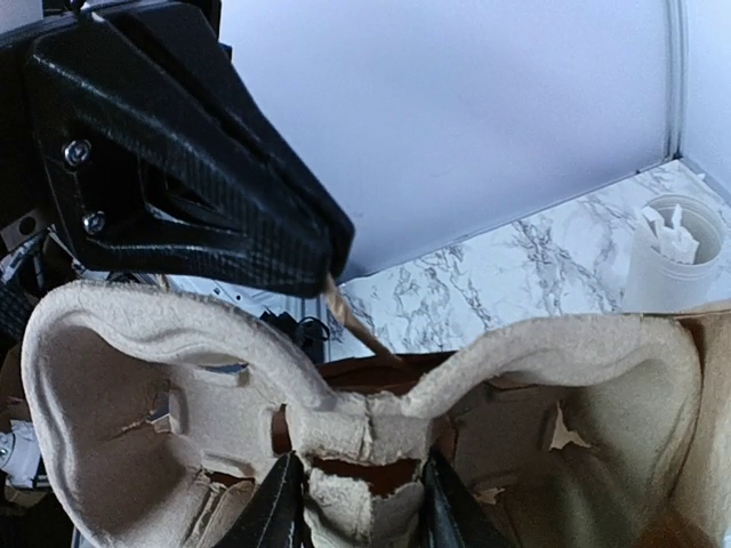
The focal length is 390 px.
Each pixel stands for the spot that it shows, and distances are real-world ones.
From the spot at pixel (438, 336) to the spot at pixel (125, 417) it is 46.2 cm.
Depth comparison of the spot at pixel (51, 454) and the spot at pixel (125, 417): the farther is the spot at pixel (125, 417).
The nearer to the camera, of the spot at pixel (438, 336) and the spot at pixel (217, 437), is the spot at pixel (217, 437).
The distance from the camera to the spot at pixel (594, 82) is 50.4 cm.
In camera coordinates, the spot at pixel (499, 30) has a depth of 45.4 cm.
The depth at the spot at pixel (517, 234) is 59.1 cm.
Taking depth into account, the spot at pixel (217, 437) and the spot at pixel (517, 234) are 57.0 cm apart.
